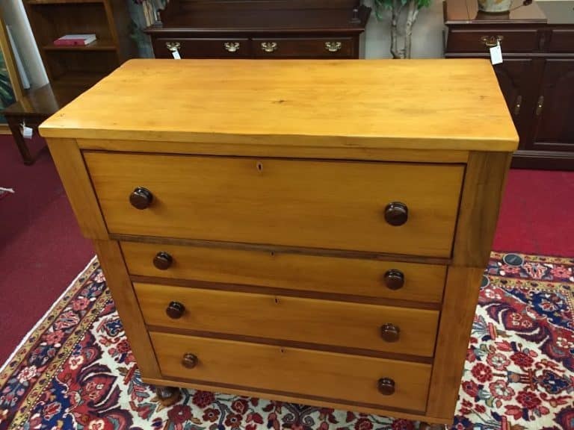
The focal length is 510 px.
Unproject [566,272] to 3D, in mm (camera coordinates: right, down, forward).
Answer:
(1089, 223, 2002)

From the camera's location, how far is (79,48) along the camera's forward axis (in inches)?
123

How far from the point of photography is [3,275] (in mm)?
2176

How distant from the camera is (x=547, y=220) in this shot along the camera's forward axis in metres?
2.30

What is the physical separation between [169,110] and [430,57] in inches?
91.0

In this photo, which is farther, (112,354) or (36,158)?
(36,158)

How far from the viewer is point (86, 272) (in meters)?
2.17

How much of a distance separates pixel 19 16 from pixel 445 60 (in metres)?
3.07

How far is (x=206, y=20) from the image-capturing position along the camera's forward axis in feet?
9.40

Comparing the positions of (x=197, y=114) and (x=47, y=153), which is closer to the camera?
(x=197, y=114)

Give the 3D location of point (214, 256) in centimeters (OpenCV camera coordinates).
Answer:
(-17, 10, 121)

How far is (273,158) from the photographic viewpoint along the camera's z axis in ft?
3.35

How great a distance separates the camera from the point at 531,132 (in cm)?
260

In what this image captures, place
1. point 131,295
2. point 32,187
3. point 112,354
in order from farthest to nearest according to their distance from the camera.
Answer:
point 32,187 > point 112,354 > point 131,295

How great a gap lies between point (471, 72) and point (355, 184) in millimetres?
433

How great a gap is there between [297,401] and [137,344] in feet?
1.58

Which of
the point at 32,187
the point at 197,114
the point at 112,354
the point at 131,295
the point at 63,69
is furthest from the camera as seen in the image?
the point at 63,69

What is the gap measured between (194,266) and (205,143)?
354mm

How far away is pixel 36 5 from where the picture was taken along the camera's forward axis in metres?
3.14

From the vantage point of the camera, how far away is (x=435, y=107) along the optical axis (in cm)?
103

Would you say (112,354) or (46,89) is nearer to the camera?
(112,354)

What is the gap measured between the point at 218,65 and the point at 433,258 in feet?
2.45

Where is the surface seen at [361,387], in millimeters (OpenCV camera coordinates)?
(198, 462, 1369)
